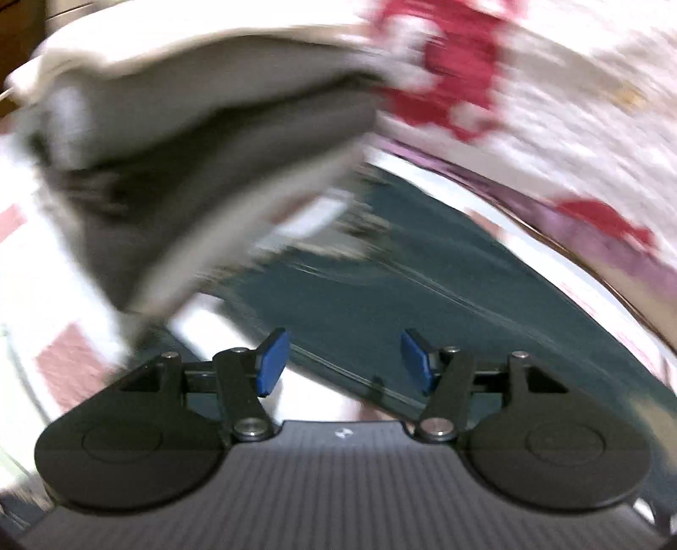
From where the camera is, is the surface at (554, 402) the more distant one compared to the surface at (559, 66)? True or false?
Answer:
False
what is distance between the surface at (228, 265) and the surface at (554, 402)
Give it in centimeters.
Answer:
Around 23.6 centimeters
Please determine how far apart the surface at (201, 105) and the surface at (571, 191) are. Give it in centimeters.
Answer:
Around 42.2 centimeters
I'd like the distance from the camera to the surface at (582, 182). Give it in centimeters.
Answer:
Around 31.3 centimeters
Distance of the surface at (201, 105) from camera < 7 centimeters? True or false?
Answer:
False
